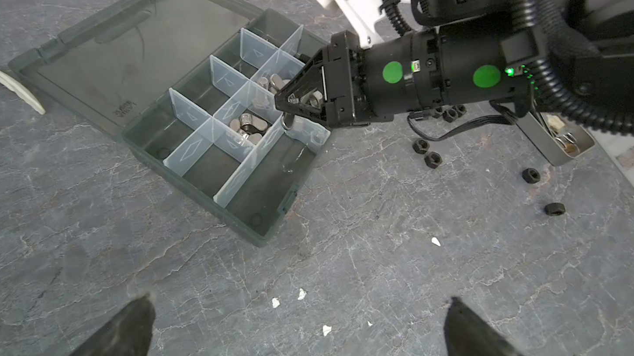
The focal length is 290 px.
Relative to the gripper, is the black hex nut located at (x=432, y=159) on the left? Return a boolean. False
Estimate how far from the lens the black hex nut located at (x=432, y=159) is. Use cm. Number only. 43.8
